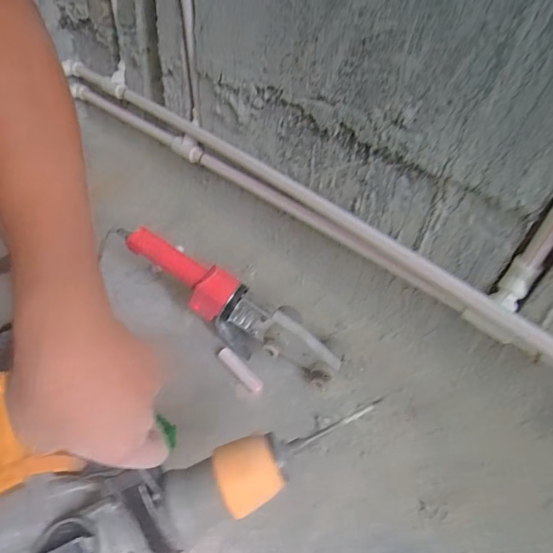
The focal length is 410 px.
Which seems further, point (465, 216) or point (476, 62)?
point (465, 216)

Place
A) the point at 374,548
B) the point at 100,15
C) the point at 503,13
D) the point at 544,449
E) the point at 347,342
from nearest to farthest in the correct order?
1. the point at 503,13
2. the point at 374,548
3. the point at 544,449
4. the point at 347,342
5. the point at 100,15

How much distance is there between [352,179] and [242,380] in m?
0.313

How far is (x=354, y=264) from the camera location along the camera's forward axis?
618 millimetres

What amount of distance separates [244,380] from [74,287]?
0.371 metres

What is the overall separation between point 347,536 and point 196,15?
27.14 inches

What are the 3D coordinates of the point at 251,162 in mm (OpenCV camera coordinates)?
(-39, -177, 647)

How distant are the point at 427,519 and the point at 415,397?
0.147m

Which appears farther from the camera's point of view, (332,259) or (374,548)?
(332,259)

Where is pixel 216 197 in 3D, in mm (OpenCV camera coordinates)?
(-112, -148, 779)

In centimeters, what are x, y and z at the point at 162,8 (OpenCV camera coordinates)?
(-18.2, -42.6, 65.9)

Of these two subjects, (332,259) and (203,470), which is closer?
(203,470)

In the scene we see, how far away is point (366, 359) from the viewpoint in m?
0.611

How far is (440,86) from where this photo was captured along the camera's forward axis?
0.411 meters

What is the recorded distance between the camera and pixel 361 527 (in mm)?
470

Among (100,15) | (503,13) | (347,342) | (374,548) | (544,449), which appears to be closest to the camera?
(503,13)

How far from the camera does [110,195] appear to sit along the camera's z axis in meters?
1.057

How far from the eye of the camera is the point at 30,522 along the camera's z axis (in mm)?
331

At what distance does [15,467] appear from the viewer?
34.6cm

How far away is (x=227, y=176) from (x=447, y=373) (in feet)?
1.507

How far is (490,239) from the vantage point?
0.452 m

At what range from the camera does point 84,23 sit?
2.721 feet

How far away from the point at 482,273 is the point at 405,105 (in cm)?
20.6
